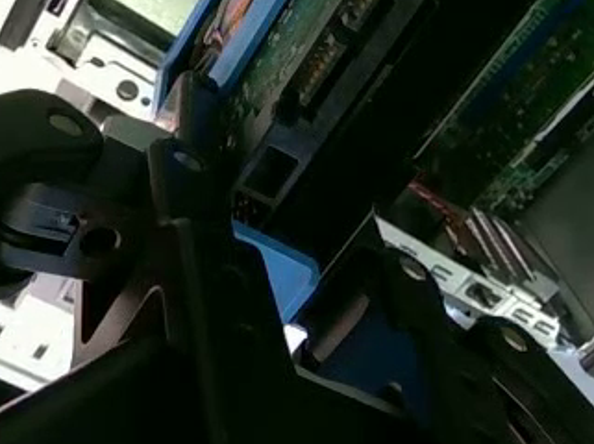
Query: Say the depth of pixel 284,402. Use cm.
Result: I'd say 7.9 centimeters.
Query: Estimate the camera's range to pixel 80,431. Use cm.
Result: 7.1 centimeters.
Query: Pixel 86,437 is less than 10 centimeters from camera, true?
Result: yes
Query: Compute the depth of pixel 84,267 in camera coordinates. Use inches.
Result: I'd estimate 4.6 inches.
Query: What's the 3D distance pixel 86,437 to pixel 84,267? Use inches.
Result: Roughly 1.9 inches.
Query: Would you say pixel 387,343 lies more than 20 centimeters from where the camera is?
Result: no
